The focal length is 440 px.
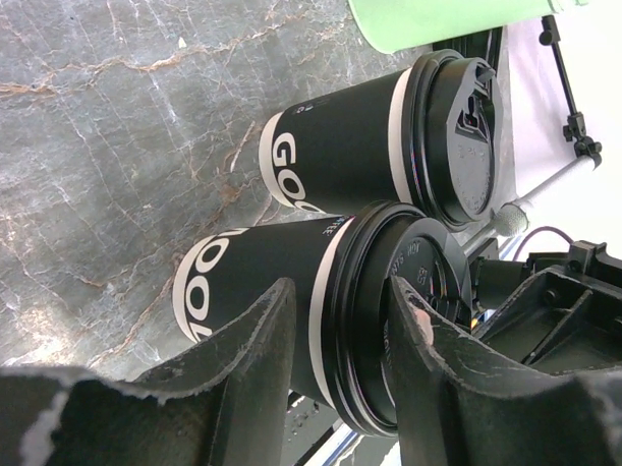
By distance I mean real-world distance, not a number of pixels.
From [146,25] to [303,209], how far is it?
0.125m

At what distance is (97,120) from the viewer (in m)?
0.189

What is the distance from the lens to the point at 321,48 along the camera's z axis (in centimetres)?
30.4

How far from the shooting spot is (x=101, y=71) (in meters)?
0.190

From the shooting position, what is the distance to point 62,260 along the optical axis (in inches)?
7.09

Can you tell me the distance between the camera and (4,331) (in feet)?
0.544

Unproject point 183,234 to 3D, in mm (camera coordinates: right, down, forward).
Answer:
(-62, 1, 223)

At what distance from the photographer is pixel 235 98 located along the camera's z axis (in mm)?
247

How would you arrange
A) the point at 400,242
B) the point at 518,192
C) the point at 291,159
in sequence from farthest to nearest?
the point at 518,192 > the point at 291,159 > the point at 400,242

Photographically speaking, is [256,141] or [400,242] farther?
[256,141]

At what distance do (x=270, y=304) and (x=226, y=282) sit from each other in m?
0.074

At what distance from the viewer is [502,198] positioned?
675 mm

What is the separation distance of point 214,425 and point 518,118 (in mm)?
797

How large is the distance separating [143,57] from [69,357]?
0.133m

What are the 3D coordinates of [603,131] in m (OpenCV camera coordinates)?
(0.469, -0.163, 0.668)

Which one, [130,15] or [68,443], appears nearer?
[68,443]

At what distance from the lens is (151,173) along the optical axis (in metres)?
0.208

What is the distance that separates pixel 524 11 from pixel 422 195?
186mm

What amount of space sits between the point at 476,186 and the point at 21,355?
0.207m

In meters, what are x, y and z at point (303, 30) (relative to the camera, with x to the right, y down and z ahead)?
(-0.004, -0.134, 0.290)

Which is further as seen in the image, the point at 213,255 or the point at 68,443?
the point at 213,255

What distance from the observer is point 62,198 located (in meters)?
0.180

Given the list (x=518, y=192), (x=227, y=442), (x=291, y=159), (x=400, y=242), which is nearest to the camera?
(x=227, y=442)
